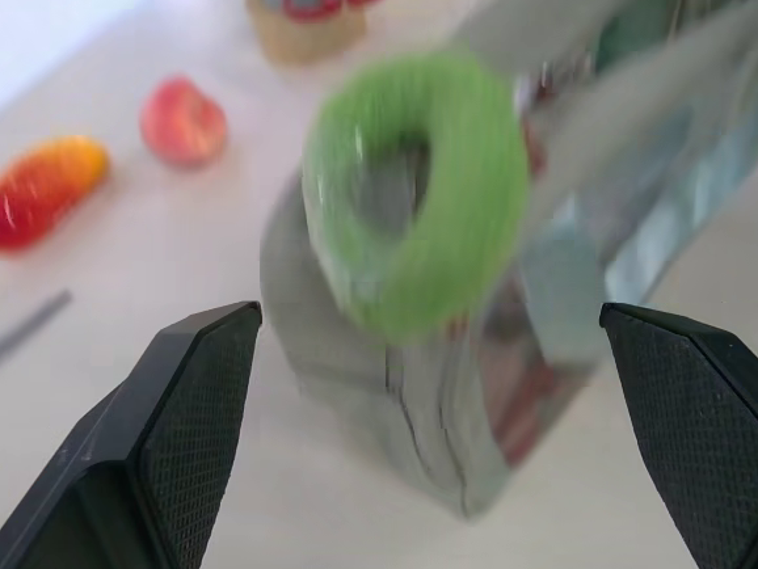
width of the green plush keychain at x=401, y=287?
4.8 cm
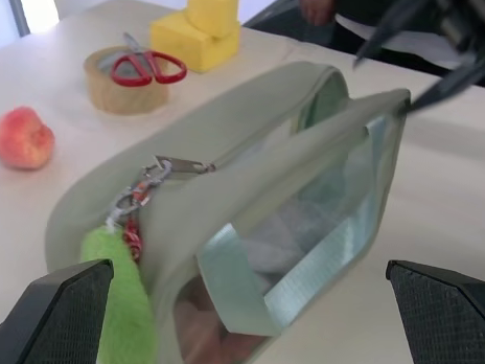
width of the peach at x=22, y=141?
5.6 cm
